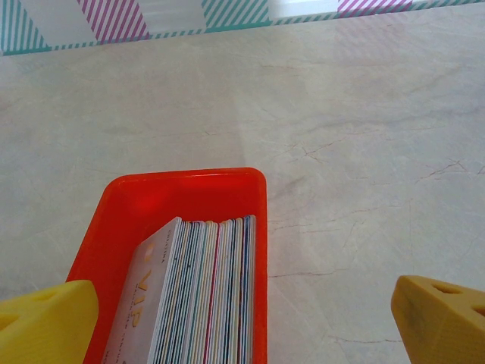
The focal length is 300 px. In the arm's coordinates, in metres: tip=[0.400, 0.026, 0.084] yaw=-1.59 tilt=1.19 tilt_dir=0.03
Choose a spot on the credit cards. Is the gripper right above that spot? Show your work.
Credit cards: pixel (201, 296)
Where the gripper would land: (252, 325)
Error right in the image ≈ -0.022 m
Error up in the image ≈ 0.014 m
Image right, in the arm's axes = (cos(yaw), sin(yaw)) = (cos(-1.59), sin(-1.59)) = (-0.019, -1.000)
Image up, in the arm's axes = (-sin(yaw), cos(yaw)) = (1.000, -0.019)
Move = error right × image right + error up × image up = -0.022 × (-0.019, -1.000) + 0.014 × (1.000, -0.019) = (0.014, 0.022) m
Target = tip + move = (0.400, 0.026) + (0.014, 0.022) = (0.414, 0.048) m
Distance to move = √(0.014² + 0.022²) = 0.026 m
Lined up (within 0.02 m)? 0.026 ≥ 0.02, so no
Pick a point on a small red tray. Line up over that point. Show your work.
Small red tray: pixel (186, 179)
Where the gripper would land: (252, 325)
Error right in the image ≈ -0.037 m
Error up in the image ≈ 0.081 m
Image right, in the arm's axes = (cos(yaw), sin(yaw)) = (cos(-1.59), sin(-1.59)) = (-0.019, -1.000)
Image up, in the arm's axes = (-sin(yaw), cos(yaw)) = (1.000, -0.019)
Move = error right × image right + error up × image up = -0.037 × (-0.019, -1.000) + 0.081 × (1.000, -0.019) = (0.082, 0.035) m
Target = tip + move = (0.400, 0.026) + (0.082, 0.035) = (0.482, 0.061) m
Distance to move = √(0.082² + 0.035²) = 0.089 m
Lined up before the move (within 0.02 m)? 0.089 ≥ 0.02, so no
